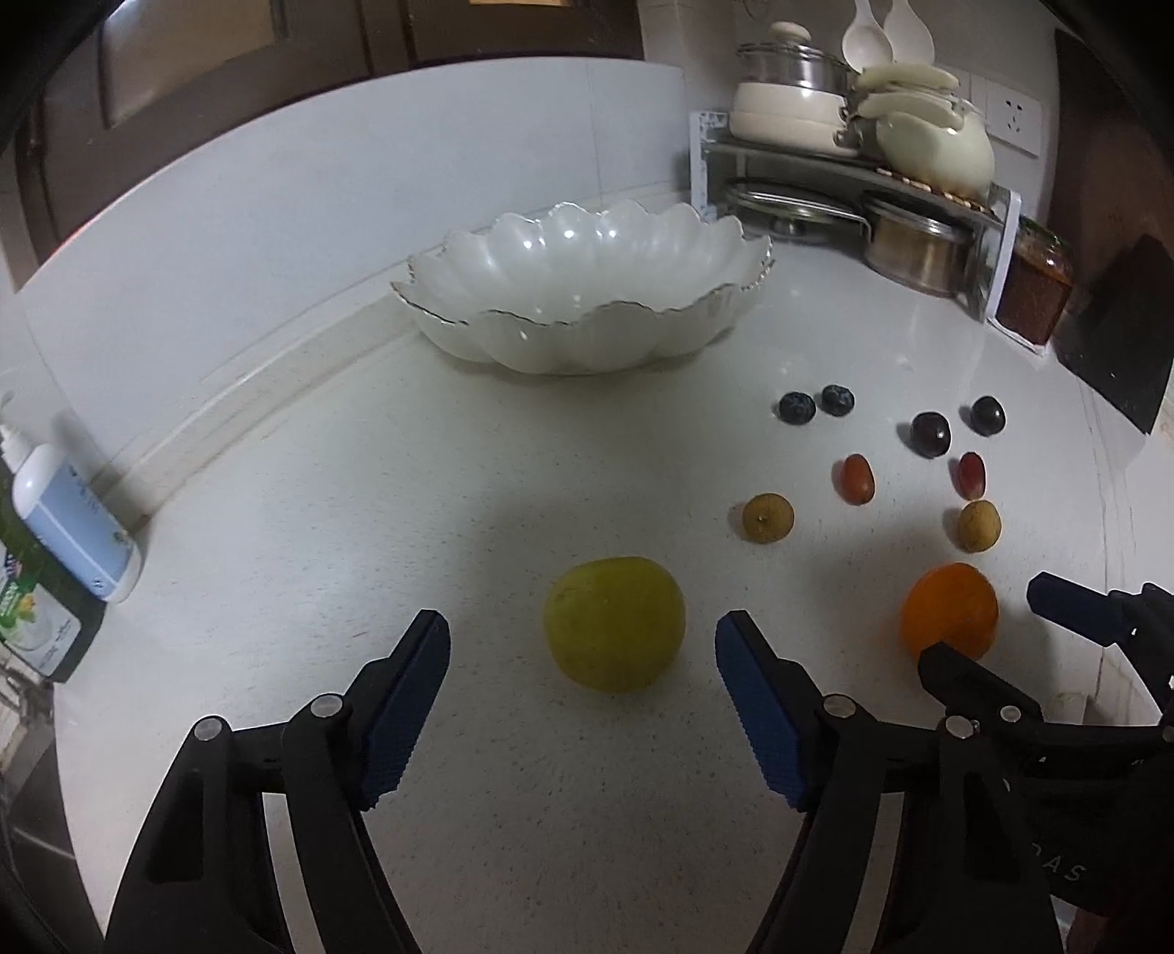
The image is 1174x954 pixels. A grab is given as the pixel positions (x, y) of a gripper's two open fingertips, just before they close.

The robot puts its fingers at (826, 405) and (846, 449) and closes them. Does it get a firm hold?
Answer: No

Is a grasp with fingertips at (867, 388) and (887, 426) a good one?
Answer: No

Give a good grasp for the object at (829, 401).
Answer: [[831, 382], [838, 434]]

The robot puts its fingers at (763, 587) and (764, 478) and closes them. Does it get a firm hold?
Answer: Yes

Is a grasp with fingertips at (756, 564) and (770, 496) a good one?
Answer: Yes

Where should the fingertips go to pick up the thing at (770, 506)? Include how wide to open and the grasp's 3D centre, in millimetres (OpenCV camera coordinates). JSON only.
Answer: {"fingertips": [[745, 579], [781, 484]], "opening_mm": 60, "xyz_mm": [83, 13, 192]}

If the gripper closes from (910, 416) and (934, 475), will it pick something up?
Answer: Yes

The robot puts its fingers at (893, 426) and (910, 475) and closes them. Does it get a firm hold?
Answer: No

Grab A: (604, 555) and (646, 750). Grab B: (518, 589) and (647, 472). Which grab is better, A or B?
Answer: A

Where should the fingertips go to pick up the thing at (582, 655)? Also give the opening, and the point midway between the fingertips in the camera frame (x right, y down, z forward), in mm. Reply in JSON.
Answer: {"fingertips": [[523, 658], [706, 629]], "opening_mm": 66, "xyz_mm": [12, 52, 154]}

